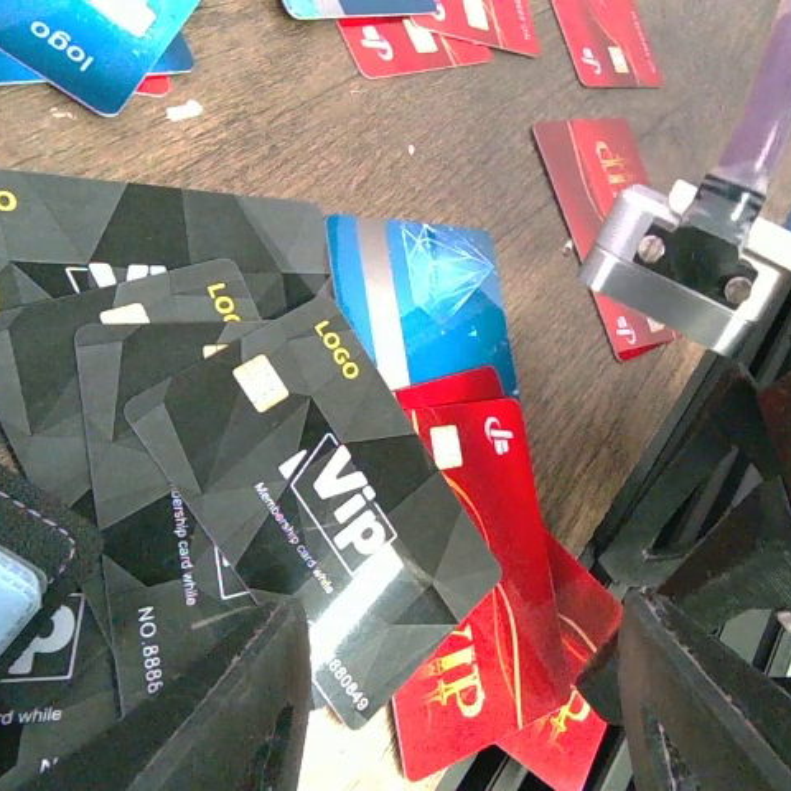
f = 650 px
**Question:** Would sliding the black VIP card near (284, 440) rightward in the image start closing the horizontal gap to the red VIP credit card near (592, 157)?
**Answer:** yes

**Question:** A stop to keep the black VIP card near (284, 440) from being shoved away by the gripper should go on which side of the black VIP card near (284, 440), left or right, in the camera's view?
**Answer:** left

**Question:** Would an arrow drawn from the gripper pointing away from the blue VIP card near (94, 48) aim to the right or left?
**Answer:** right

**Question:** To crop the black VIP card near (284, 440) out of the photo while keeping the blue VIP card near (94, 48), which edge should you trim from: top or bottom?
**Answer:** bottom

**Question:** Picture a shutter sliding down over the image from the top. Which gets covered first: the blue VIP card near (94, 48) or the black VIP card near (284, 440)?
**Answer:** the blue VIP card

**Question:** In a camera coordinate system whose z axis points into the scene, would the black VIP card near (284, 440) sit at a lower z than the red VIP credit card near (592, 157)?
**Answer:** yes

